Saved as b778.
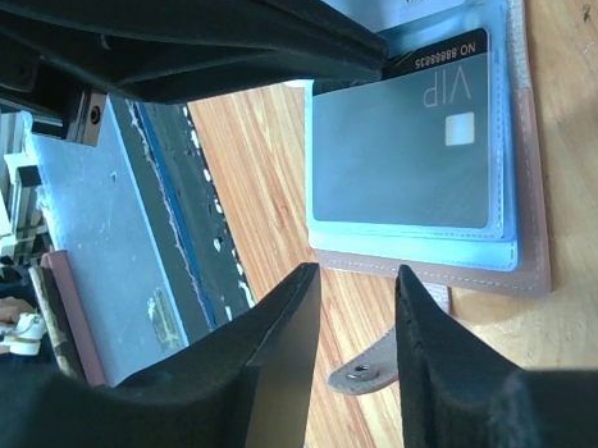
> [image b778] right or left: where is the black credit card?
Right.
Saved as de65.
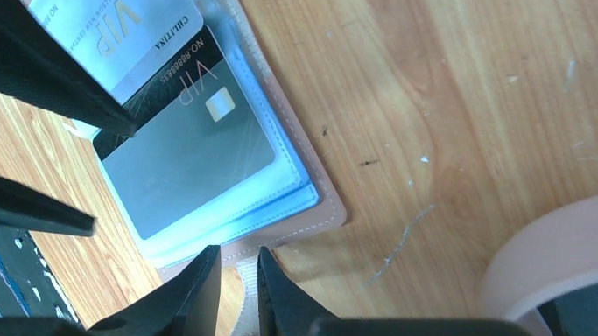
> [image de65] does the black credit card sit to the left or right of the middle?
Left.
